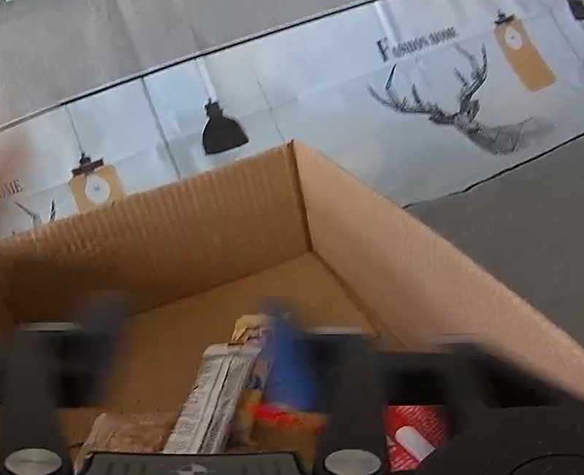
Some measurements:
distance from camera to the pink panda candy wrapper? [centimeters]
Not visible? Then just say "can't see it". can't see it
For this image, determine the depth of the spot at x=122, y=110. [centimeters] 61.2
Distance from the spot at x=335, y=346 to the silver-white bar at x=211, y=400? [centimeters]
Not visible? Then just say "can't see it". 22.7
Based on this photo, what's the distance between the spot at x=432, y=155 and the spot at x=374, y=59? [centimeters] 15.3
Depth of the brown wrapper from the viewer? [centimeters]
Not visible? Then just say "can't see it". 27.9
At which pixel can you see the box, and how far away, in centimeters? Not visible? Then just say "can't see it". x=344, y=215, 38.1cm
